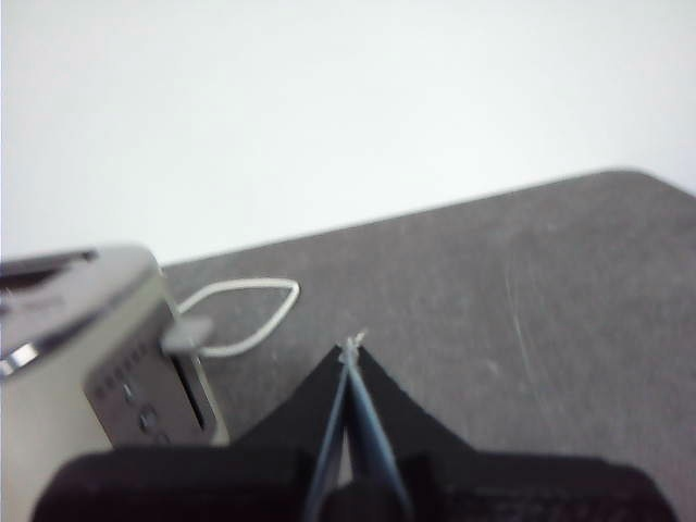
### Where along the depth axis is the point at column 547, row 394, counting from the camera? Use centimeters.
The camera is 38.1 cm from the point at column 547, row 394.

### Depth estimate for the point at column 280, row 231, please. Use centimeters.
Roughly 80.3 cm.

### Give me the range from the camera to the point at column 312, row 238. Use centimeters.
I'd say 78.5 cm.

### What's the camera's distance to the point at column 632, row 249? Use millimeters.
Close to 541 mm.

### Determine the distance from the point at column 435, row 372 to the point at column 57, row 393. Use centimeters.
I'd say 29.0 cm.

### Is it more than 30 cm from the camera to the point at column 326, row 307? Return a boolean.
True

